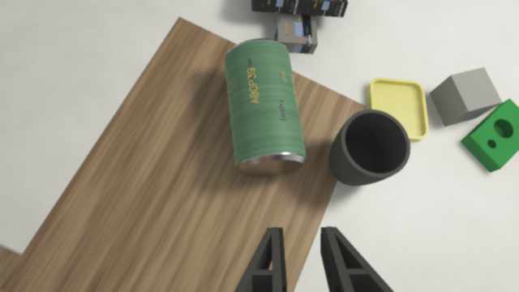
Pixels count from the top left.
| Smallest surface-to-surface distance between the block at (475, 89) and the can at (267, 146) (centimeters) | 16.9 |
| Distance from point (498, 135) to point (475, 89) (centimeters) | 6.0 |
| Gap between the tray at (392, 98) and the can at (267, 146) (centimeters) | 8.9 |
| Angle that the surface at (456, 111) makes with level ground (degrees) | 90 |
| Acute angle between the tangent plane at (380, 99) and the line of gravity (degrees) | 90 |
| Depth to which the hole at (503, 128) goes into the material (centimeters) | 1.5 |
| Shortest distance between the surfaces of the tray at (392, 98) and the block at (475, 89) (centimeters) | 1.3 |
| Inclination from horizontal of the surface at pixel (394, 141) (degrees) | 86 |
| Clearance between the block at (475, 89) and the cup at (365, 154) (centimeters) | 9.1 |
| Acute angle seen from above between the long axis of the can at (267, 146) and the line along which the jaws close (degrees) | 83 |
